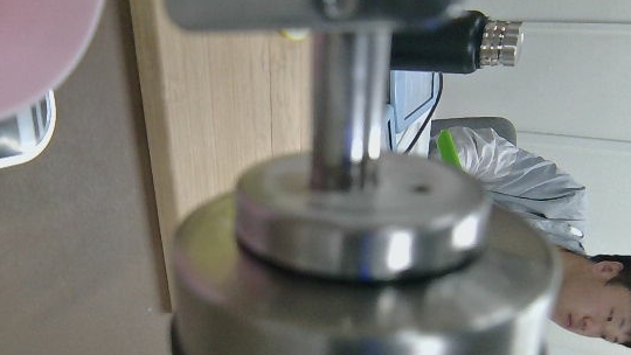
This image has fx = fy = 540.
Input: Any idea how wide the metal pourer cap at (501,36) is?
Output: approximately 4.2 cm
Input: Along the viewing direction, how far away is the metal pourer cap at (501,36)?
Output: approximately 61.2 cm
